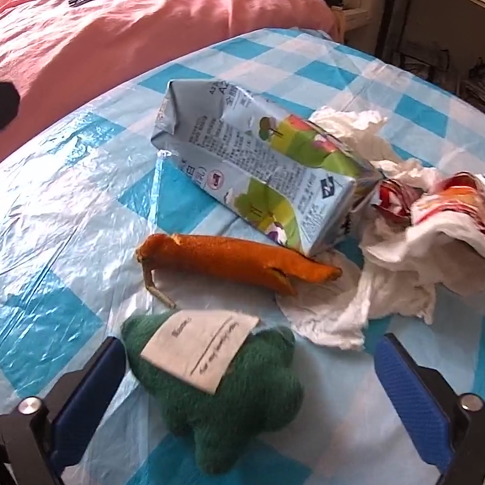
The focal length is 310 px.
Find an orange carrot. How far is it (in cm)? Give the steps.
Pixel: (234, 262)
Opposite edges: (142, 269), (338, 277)
Size in the image = sqrt((338 - 142)**2 + (277 - 269)**2) = 196 px
Physical size ~ 8.7 cm
Depth = focal length * physical size / size in the image = 310 * 8.7 / 196 = 13.8 cm
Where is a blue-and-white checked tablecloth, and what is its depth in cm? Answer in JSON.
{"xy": [56, 196], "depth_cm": 17.1}
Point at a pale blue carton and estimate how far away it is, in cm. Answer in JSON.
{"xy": [249, 166], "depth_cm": 15.2}
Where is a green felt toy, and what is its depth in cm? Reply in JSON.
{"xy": [228, 400], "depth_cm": 8.9}
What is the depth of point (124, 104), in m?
0.23
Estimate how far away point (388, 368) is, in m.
0.10
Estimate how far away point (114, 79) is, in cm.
26.3
